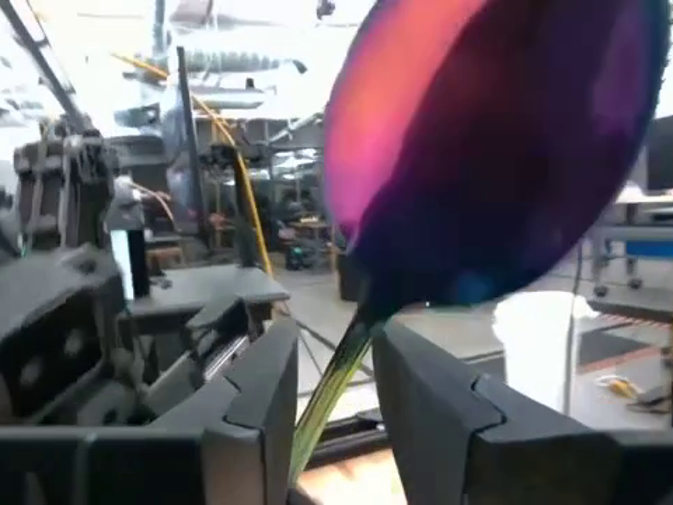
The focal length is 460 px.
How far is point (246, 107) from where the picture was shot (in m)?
5.072

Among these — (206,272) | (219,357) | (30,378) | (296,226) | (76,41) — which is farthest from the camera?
(296,226)

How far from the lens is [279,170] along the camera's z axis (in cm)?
537.7

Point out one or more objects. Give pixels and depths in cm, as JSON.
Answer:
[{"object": "iridescent spoon", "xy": [498, 140], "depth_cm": 8.0}]

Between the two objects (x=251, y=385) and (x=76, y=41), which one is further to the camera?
(x=76, y=41)

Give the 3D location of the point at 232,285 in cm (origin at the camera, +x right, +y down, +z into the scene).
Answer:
(-25.9, 8.1, 109.7)

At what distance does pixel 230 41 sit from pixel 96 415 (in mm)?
4752

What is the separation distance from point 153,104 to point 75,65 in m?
0.725

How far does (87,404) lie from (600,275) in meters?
5.355

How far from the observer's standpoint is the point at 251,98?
16.653 feet

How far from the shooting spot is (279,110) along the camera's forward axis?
518.6 centimetres

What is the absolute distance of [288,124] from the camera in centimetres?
525.8

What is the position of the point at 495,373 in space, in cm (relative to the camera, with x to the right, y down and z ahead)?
(99.4, 76.5, 293.0)

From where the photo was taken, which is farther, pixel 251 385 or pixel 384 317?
pixel 384 317

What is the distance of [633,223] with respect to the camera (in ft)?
13.921

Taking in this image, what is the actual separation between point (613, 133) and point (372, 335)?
0.058 metres

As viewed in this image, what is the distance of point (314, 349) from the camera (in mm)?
3546

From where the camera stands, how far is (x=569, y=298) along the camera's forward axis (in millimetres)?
2332
